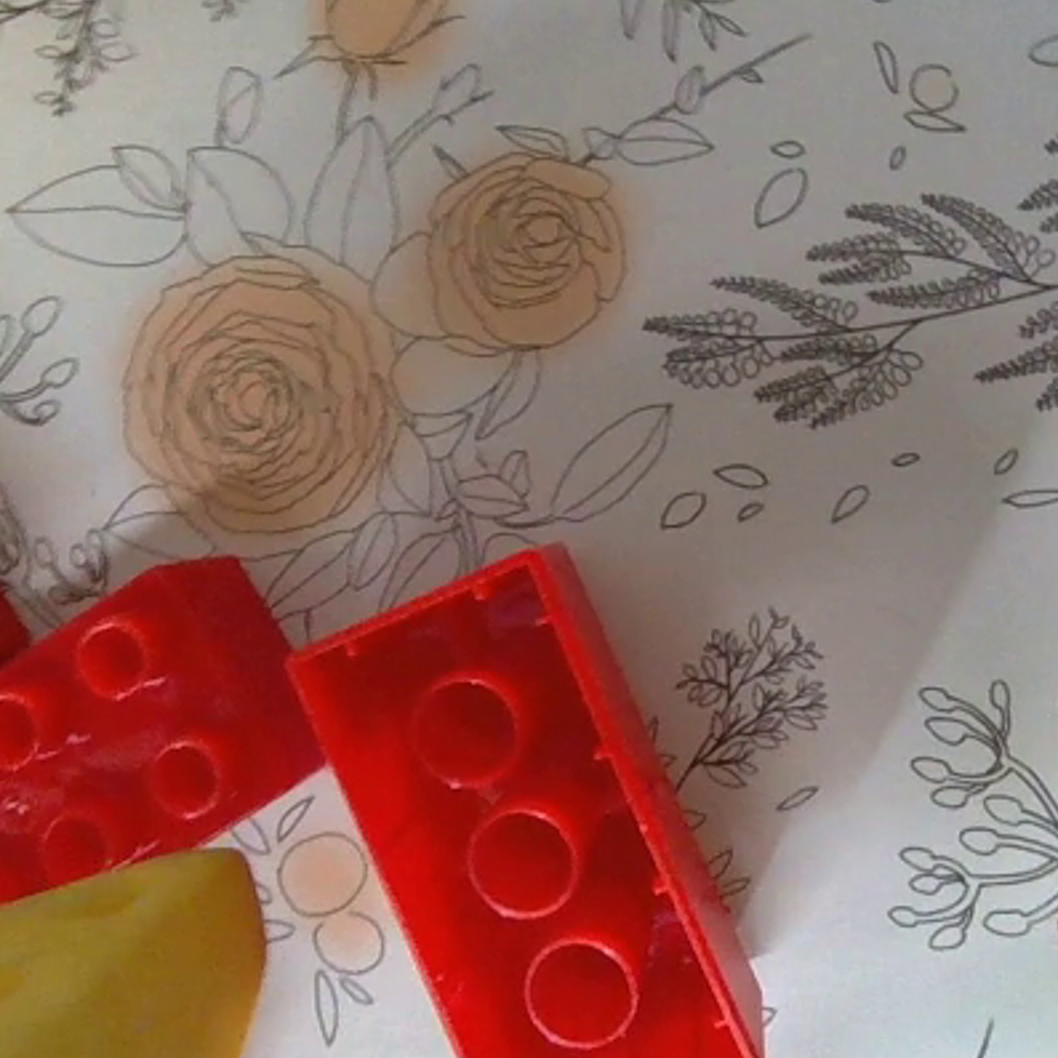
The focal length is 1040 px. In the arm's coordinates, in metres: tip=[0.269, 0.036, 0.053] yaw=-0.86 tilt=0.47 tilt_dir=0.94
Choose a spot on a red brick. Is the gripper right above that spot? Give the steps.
Red brick: pixel (518, 848)
Where the gripper would land: (689, 813)
Offset right in the picture: about -0.020 m
Offset up in the picture: about -0.004 m
Picture right, in the arm's axes = (cos(yaw), sin(yaw)) = (cos(-0.86), sin(-0.86)) = (0.652, -0.758)
Picture up, in the arm's axes = (-sin(yaw), cos(yaw)) = (0.758, 0.652)
Move = offset right * picture right + offset up * picture up = -0.020 * (0.652, -0.758) + (-0.004) * (0.758, 0.652) = (-0.016, 0.013) m
Target = tip + move = (0.269, 0.036) + (-0.016, 0.013) = (0.253, 0.049) m
Length of the move = sqrt((-0.016)^2 + 0.013^2) = 0.021 m
Lined up (within 0.02 m)? 0.021 >= 0.02, so no
